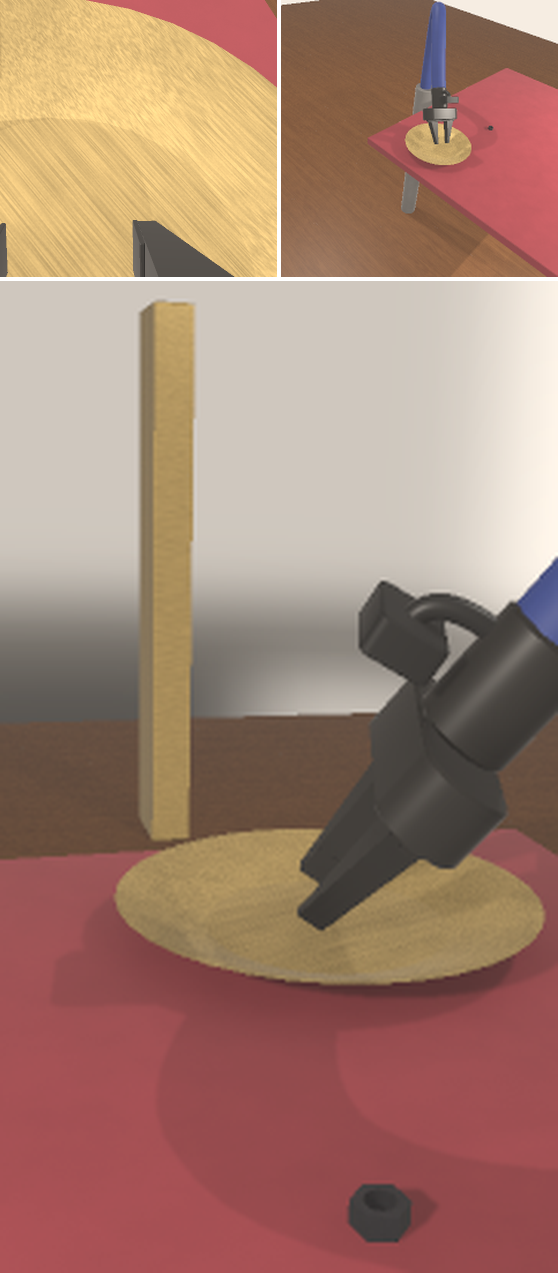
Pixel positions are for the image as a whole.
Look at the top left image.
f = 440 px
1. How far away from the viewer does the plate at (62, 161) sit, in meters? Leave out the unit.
0.177
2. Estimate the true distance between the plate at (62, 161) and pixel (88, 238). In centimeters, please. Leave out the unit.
3.3
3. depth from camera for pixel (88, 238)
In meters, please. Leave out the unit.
0.166
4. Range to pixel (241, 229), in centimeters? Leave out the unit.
18.8
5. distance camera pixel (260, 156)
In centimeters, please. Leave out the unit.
19.7
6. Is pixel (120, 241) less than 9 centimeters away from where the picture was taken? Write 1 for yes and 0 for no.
0
